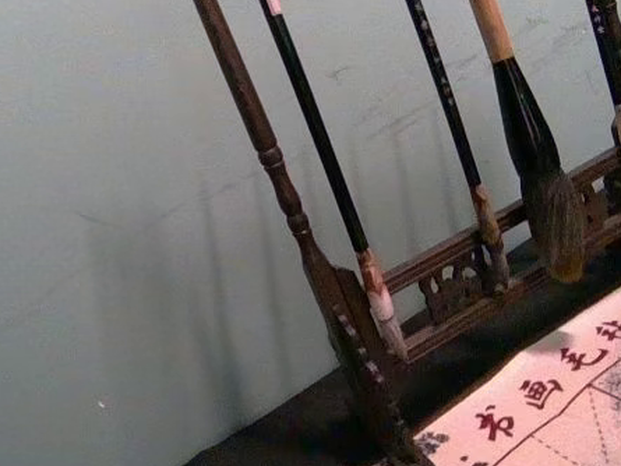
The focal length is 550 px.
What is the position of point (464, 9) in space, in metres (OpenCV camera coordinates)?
(0.105, -0.153, 0.374)

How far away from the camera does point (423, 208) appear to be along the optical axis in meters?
0.379

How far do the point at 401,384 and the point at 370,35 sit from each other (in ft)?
0.695

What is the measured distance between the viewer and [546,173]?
9.94 inches

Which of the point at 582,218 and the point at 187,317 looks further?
the point at 187,317

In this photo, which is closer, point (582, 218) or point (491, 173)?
point (582, 218)

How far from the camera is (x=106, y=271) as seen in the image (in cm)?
30.5

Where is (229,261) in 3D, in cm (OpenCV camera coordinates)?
(-4.9, 1.7, 33.0)

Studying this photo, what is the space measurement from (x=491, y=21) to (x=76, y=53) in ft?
0.695

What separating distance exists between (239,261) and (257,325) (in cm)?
4.2

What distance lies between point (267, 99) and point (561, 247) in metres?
0.178

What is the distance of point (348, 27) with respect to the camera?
13.50 inches

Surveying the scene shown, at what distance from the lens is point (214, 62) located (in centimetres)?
31.0

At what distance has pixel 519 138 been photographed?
0.824ft

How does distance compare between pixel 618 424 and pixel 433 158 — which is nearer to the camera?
pixel 618 424

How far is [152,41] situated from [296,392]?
0.229 m

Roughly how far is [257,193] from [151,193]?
0.063 meters

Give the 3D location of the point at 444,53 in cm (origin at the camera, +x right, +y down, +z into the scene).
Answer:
(9.2, -12.3, 37.7)

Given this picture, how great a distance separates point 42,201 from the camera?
0.287 metres

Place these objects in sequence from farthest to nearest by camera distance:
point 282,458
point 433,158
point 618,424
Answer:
point 433,158, point 282,458, point 618,424

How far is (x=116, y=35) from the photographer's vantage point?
28.9 cm

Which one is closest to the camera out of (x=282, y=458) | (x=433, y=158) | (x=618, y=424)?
(x=618, y=424)

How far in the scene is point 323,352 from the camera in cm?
35.6
